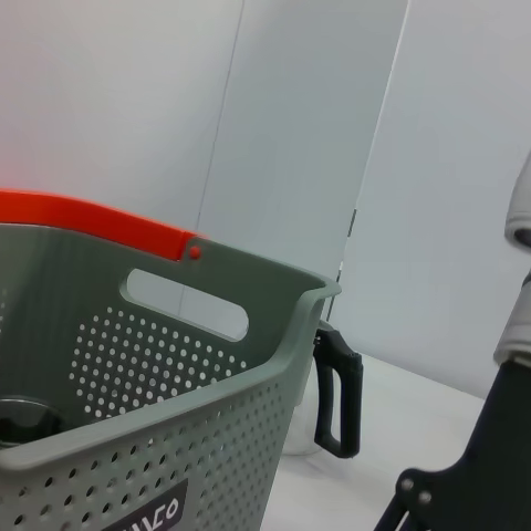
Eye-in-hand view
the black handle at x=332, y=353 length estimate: 10.9 cm.
